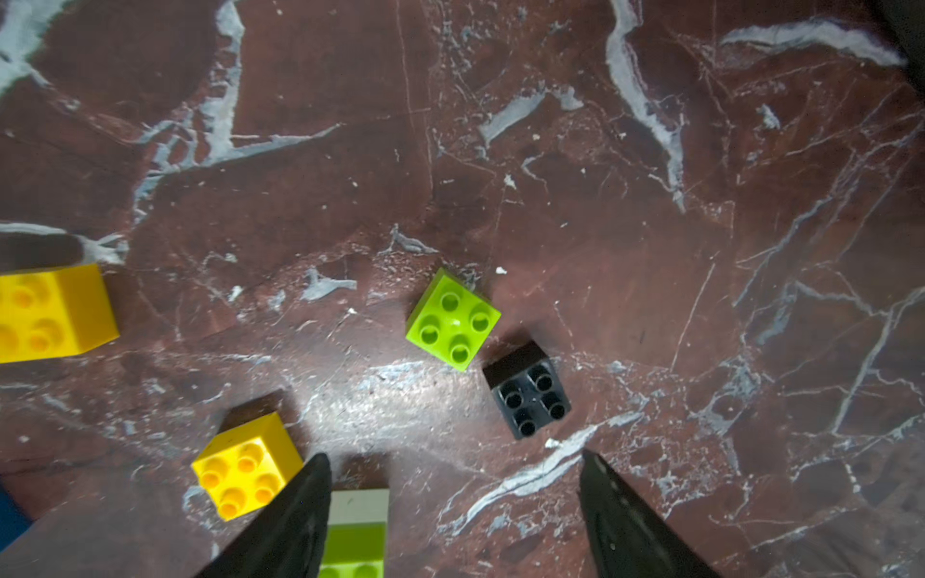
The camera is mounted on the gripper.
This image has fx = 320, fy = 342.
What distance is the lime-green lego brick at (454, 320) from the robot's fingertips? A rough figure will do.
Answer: I'd put it at 6 cm.
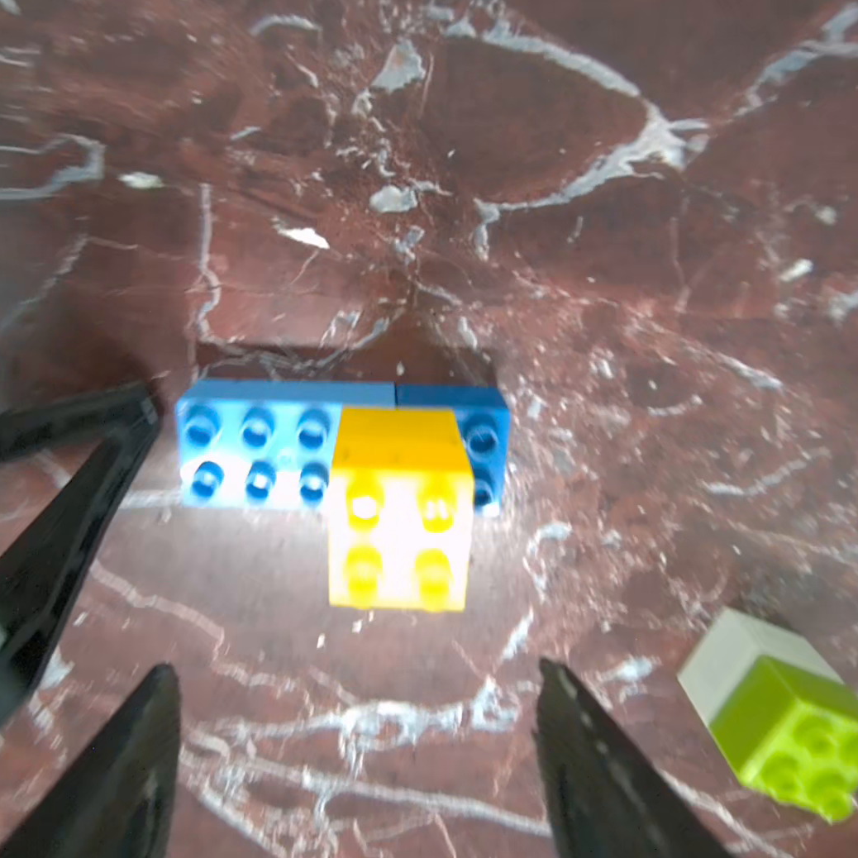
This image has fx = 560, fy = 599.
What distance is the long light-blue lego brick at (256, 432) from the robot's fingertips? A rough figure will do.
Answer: I'd put it at 8 cm.
